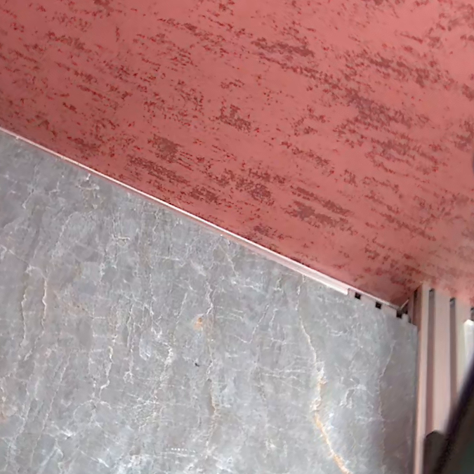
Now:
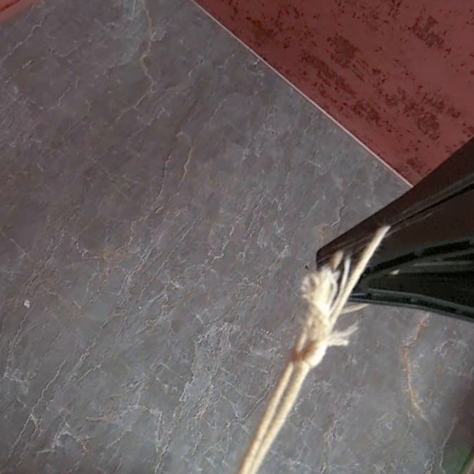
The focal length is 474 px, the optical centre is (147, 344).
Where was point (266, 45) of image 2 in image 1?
[93, 157]
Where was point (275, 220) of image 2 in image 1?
[151, 326]
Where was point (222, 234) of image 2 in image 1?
[102, 360]
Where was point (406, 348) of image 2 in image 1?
[315, 413]
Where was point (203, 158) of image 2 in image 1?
[61, 286]
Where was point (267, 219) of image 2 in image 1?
[143, 328]
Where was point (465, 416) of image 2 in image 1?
[391, 461]
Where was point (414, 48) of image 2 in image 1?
[227, 133]
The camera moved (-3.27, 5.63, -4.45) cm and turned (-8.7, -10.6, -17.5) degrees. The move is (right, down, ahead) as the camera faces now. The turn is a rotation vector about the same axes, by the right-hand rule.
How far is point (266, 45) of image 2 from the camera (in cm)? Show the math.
Same point in image 1: (93, 157)
Lens distortion: small, but non-square pixels can throw off triangulation
Depth ≈ 68.9 cm
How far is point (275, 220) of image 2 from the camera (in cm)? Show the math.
Same point in image 1: (151, 326)
Lens distortion: small, but non-square pixels can throw off triangulation
Depth ≈ 55.3 cm
